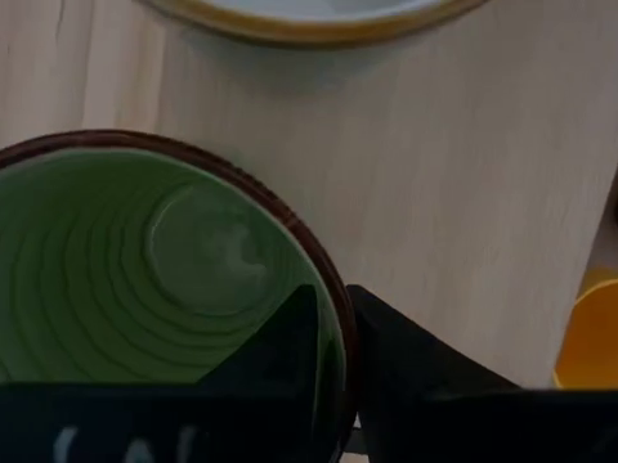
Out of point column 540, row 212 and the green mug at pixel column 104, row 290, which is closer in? Comparing point column 540, row 212 with the green mug at pixel column 104, row 290, the nearer to the camera is the green mug at pixel column 104, row 290.
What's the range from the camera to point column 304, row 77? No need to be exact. Relative to the camera, point column 304, row 77 sits at a depth of 17 cm.
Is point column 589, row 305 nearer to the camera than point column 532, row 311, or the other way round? Of point column 532, row 311 and point column 589, row 305, the one in front from the camera's view is point column 532, row 311.
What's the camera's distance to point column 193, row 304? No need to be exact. The estimated depth of point column 193, row 304 from the camera is 17 cm.
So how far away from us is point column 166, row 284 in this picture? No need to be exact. The distance from the camera to point column 166, row 284 is 16 cm.
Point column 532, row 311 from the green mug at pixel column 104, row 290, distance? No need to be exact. The distance of point column 532, row 311 from the green mug at pixel column 104, row 290 is about 18 cm.
